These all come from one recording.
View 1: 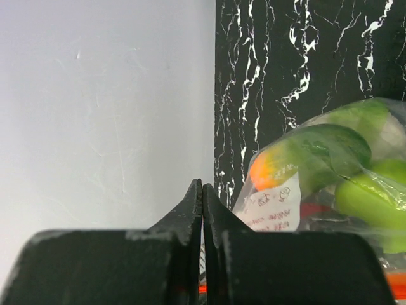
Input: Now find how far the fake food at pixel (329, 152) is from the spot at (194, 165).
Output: 0.481 m
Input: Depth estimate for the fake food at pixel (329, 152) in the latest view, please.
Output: 0.216 m
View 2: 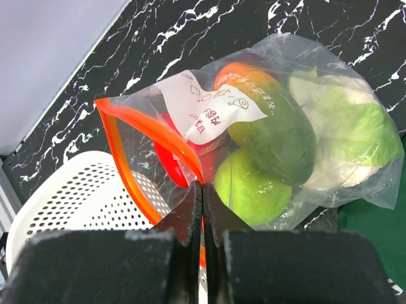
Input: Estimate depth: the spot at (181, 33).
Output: 0.376 m
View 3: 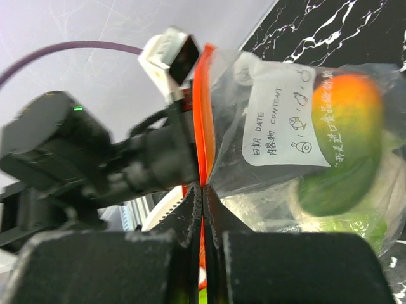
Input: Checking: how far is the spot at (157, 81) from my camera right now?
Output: 0.219 m
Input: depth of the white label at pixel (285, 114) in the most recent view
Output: 0.190 m
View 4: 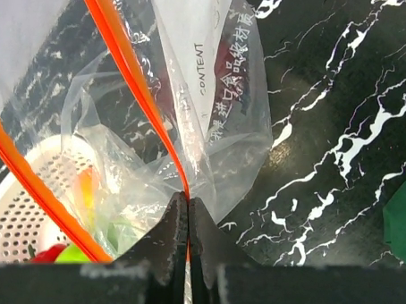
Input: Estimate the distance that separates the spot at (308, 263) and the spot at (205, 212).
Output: 0.222 m
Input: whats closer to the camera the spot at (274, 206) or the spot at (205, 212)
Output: The spot at (205, 212)
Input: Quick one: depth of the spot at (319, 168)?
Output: 0.310 m
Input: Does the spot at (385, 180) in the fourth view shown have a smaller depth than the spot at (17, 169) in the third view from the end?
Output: Yes
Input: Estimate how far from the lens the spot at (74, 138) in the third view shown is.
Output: 0.180 m
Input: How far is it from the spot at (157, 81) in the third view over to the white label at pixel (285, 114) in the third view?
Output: 0.113 m
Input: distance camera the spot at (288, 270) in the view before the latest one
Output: 0.031 m
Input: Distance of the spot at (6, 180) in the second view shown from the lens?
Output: 0.501 m
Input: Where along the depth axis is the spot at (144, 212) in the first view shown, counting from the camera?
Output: 0.637 m
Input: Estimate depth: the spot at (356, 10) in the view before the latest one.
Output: 0.326 m
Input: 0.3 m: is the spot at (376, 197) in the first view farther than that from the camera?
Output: No
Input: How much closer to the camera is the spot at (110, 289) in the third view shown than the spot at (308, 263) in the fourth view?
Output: 0.279 m
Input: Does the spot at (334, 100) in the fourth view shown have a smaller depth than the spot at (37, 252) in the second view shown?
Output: No
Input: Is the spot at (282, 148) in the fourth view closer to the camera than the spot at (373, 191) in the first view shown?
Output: No
